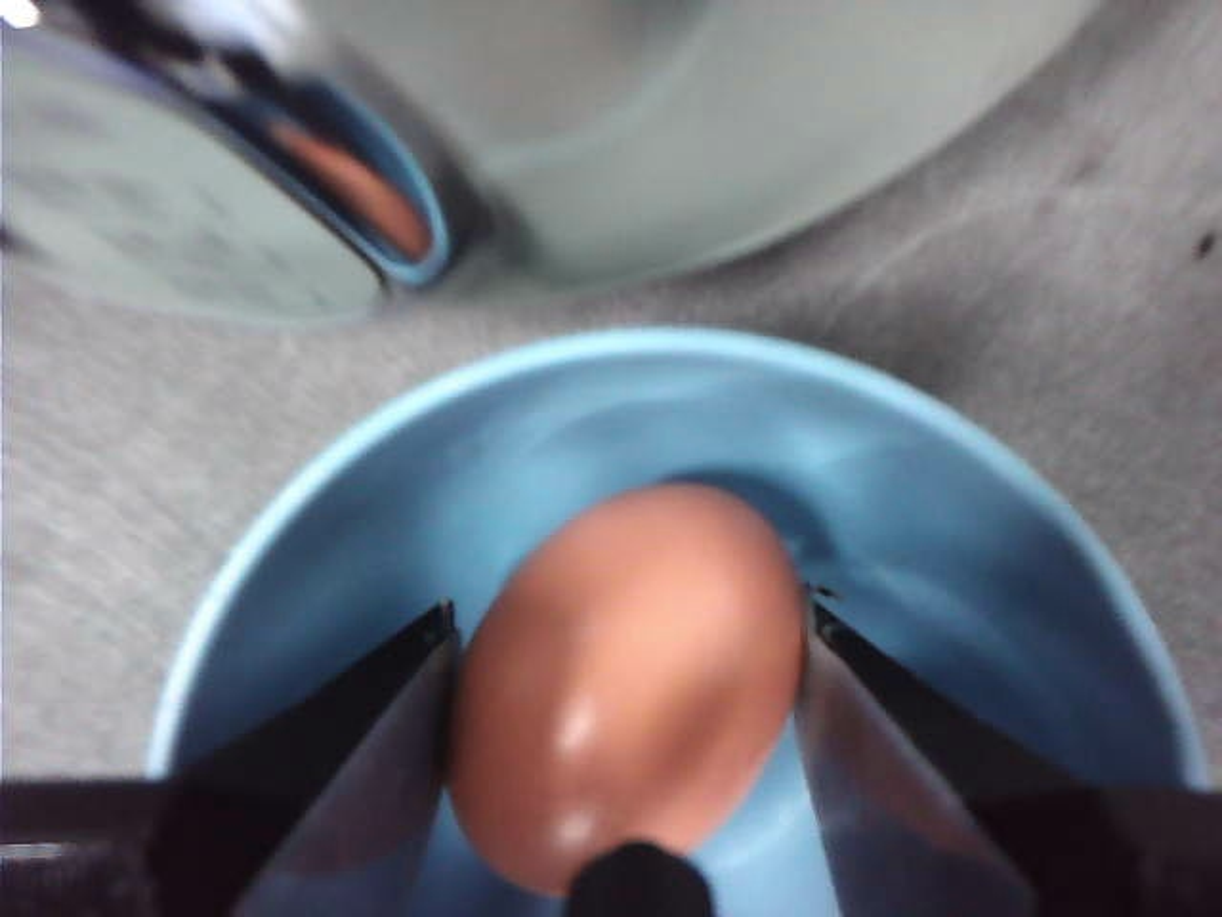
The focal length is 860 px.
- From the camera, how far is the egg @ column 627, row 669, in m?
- Approx. 0.102 m
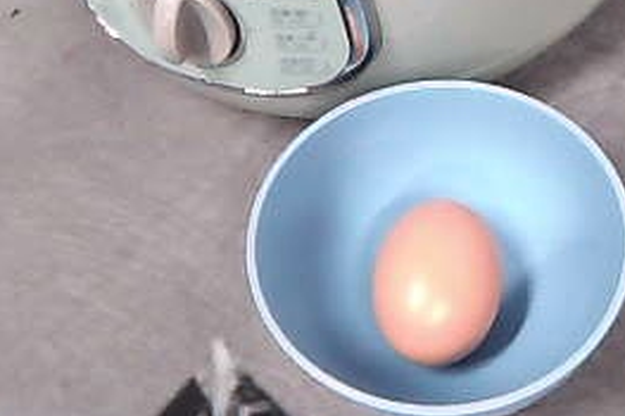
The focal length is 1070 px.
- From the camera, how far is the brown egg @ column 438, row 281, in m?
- Approx. 0.351 m
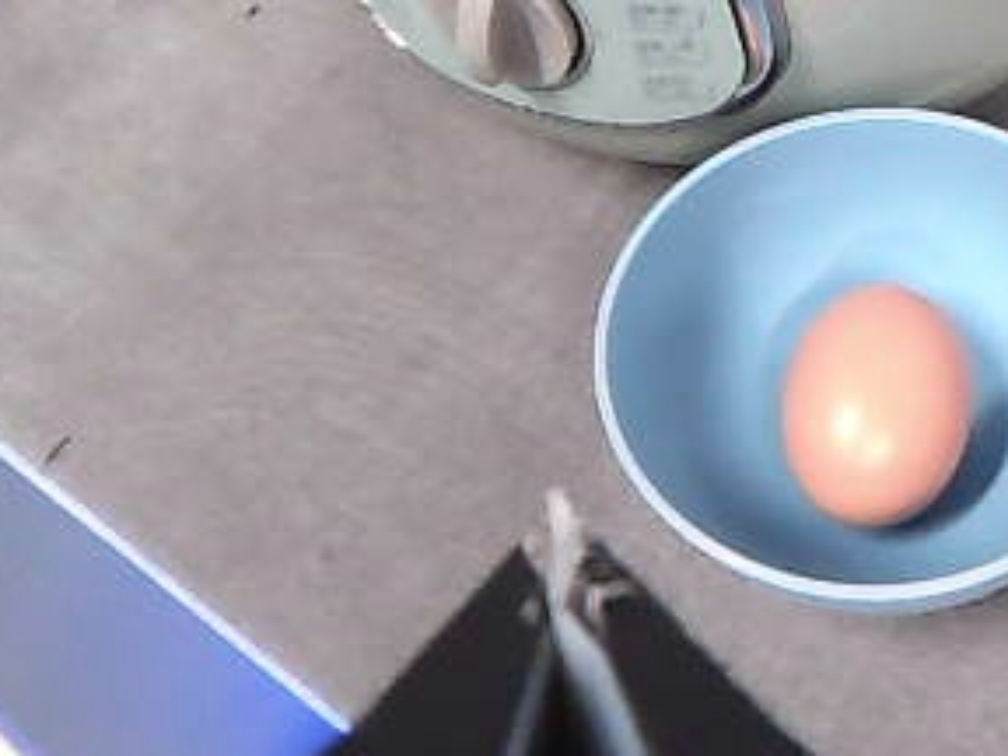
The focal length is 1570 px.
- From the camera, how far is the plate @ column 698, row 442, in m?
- Approx. 0.374 m
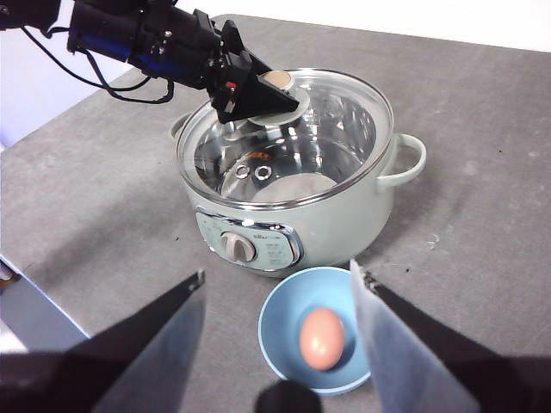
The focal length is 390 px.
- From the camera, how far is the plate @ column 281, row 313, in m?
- Approx. 0.389 m
